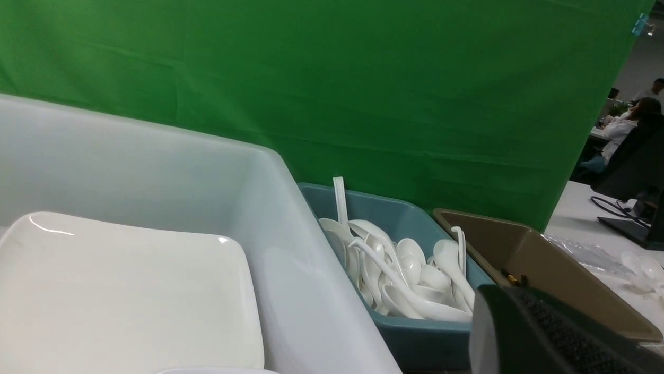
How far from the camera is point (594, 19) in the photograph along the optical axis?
71.7cm

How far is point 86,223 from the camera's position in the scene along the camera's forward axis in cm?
51.1

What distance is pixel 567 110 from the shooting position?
2.554ft

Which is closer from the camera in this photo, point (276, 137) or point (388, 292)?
point (388, 292)

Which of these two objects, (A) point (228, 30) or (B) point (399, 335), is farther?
(A) point (228, 30)

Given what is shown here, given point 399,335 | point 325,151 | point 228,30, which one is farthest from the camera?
point 325,151

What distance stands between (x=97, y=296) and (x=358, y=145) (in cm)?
39.3

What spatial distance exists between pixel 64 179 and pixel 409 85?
450mm

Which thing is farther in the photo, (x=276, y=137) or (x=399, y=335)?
(x=276, y=137)

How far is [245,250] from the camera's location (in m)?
0.57

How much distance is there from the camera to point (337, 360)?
34.2 centimetres

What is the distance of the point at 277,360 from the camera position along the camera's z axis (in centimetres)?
42.9

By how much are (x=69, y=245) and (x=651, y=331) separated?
719 mm

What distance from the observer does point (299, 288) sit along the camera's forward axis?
422 millimetres

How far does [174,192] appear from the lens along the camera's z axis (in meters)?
0.58

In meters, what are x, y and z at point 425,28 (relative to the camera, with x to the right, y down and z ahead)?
(0.124, -0.211, 0.645)

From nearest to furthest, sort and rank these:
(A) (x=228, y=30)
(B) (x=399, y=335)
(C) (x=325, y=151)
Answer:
(B) (x=399, y=335)
(A) (x=228, y=30)
(C) (x=325, y=151)

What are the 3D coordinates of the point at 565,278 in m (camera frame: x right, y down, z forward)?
(0.374, 0.147, 0.772)

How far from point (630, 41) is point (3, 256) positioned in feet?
2.87

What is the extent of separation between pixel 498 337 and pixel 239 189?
531mm

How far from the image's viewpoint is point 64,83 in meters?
0.54

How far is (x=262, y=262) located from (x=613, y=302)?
52.3 cm

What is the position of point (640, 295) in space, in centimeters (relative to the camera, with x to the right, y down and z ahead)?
(65.9, 23.2, 102.4)
